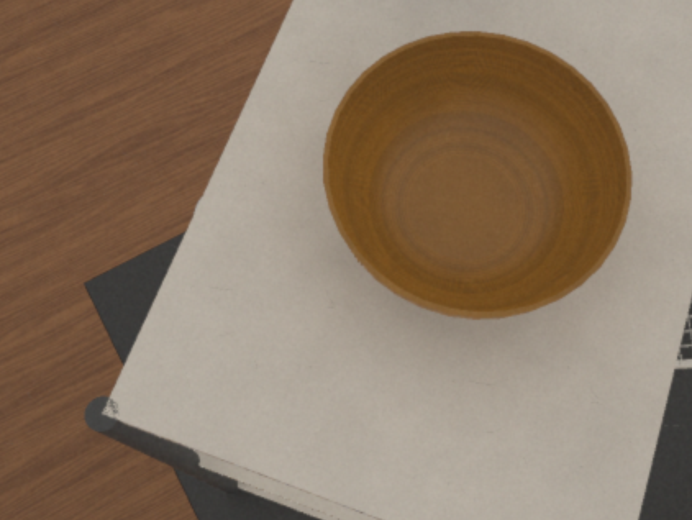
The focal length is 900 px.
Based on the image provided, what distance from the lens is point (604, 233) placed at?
502 millimetres

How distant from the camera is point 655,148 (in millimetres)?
574

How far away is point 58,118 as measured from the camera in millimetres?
2107

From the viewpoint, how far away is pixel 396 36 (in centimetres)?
59.8

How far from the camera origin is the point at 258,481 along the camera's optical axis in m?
0.806

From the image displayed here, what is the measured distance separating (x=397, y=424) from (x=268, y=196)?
16.0cm

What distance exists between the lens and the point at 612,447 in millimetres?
518

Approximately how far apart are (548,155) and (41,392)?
1597 millimetres

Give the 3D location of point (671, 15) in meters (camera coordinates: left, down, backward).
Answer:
(-0.223, -0.168, -0.604)

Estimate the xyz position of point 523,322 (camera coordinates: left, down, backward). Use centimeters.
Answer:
(-10.7, 3.7, -54.0)

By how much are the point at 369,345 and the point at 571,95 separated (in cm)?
19.0

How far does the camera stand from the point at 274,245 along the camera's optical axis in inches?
21.83

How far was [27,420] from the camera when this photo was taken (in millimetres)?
1902

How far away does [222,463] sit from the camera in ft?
2.658

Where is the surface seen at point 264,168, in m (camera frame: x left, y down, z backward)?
(0.051, -0.058, -0.570)
